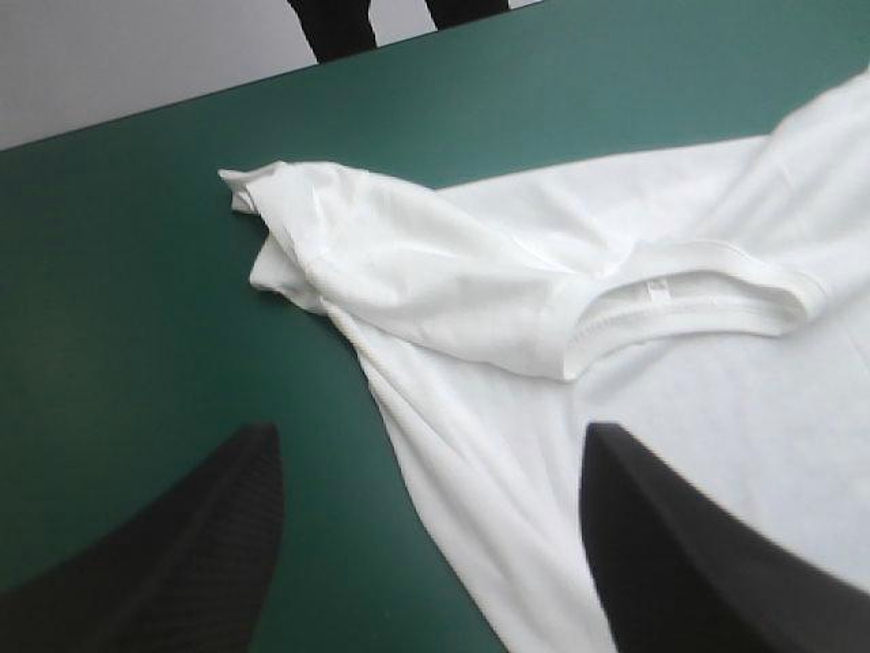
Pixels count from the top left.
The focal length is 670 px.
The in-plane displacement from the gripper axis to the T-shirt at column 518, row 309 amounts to 6.5 centimetres right and 10.8 centimetres down.
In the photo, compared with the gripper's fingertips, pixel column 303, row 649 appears lower.
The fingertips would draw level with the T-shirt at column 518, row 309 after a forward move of 34.0 centimetres.
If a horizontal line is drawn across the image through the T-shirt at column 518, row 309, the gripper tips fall below it.
